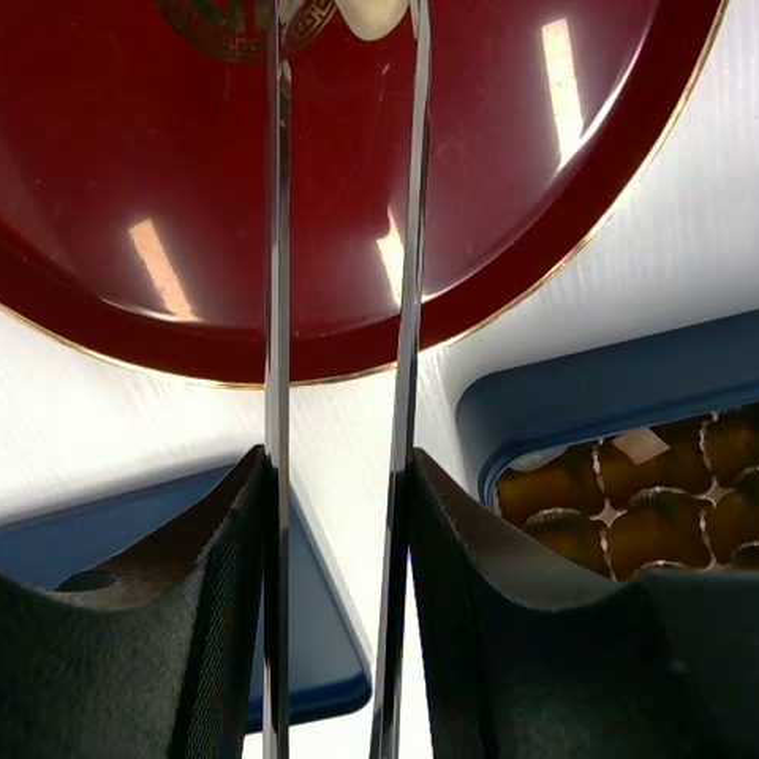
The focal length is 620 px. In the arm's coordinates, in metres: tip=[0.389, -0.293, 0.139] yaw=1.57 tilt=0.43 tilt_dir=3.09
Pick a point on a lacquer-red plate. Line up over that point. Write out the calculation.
Lacquer-red plate: pixel (67, 146)
Where the gripper would land: (332, 303)
Offset right in the picture: about -0.097 m
Offset up in the picture: about 0.061 m
Picture right, in the arm's axes = (cos(yaw), sin(yaw)) = (cos(1.57), sin(1.57)) = (0.001, 1.000)
Picture up, in the arm's axes = (-sin(yaw), cos(yaw)) = (-1.000, 0.001)
Move = offset right * picture right + offset up * picture up = -0.097 * (0.001, 1.000) + 0.061 * (-1.000, 0.001) = (-0.061, -0.097) m
Goal = tip + move = (0.389, -0.293) + (-0.061, -0.097) = (0.328, -0.390) m
Distance to move = sqrt((-0.061)^2 + (-0.097)^2) = 0.115 m
Lined up already (within 0.02 m)? 0.115 >= 0.02, so no
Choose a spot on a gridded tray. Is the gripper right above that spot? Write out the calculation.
Gridded tray: pixel (748, 514)
Where the gripper would land: (332, 303)
Offset right in the picture: about 0.192 m
Offset up in the picture: about -0.095 m
Picture right, in the arm's axes = (cos(yaw), sin(yaw)) = (cos(1.57), sin(1.57)) = (0.001, 1.000)
Picture up, in the arm's axes = (-sin(yaw), cos(yaw)) = (-1.000, 0.001)
Move = offset right * picture right + offset up * picture up = 0.192 * (0.001, 1.000) + (-0.095) * (-1.000, 0.001) = (0.095, 0.192) m
Goal = tip + move = (0.389, -0.293) + (0.095, 0.192) = (0.484, -0.101) m
Distance to move = sqrt(0.095^2 + 0.192^2) = 0.214 m
Lined up (within 0.02 m)? 0.214 >= 0.02, so no
